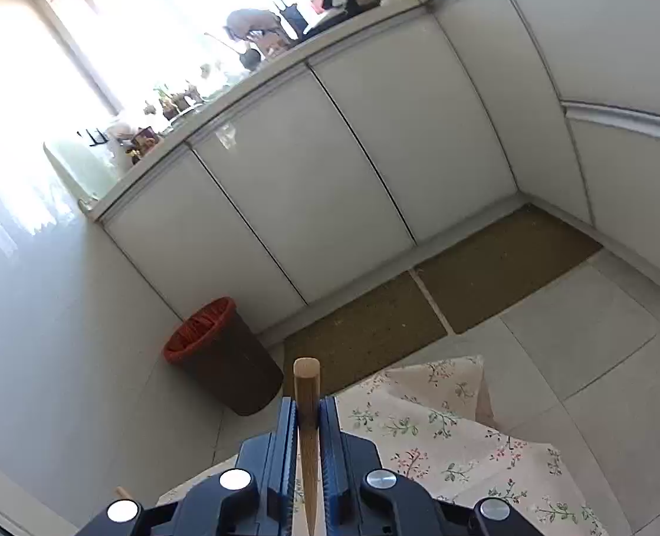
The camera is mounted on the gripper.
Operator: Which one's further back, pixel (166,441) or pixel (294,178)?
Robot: pixel (294,178)
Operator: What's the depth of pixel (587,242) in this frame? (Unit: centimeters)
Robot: 82.8 centimetres
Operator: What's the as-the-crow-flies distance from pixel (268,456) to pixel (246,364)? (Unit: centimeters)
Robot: 95.3 centimetres
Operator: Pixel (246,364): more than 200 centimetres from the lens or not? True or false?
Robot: false
